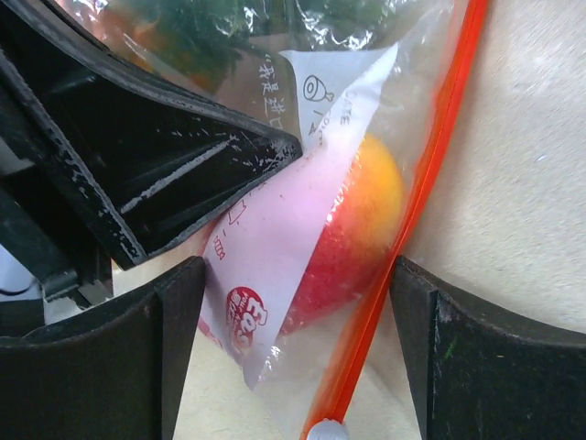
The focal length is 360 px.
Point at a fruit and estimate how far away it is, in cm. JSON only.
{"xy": [361, 226], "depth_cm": 12.4}
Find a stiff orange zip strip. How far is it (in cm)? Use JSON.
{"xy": [336, 389], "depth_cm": 13.4}
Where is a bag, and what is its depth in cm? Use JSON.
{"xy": [373, 89], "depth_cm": 12.6}
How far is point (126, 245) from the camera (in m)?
0.125
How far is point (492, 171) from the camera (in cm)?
13.7
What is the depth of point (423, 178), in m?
0.141
